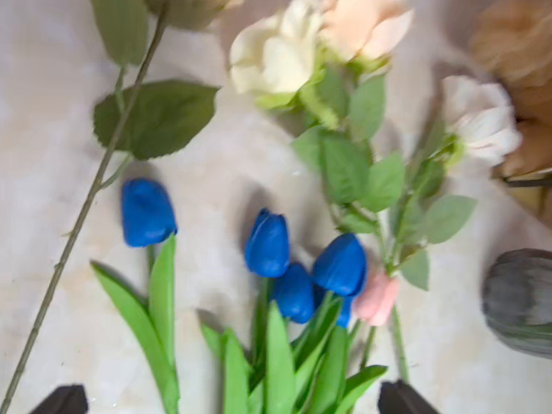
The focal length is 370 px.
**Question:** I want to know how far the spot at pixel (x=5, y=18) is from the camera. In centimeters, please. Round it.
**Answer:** 20

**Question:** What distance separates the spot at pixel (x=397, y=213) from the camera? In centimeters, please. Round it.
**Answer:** 37

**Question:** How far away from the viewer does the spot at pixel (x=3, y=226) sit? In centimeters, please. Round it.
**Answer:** 20

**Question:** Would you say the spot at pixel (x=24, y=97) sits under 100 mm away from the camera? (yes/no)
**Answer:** no

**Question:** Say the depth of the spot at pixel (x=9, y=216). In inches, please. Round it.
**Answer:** 8

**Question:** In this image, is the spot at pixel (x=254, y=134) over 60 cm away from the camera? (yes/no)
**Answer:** no

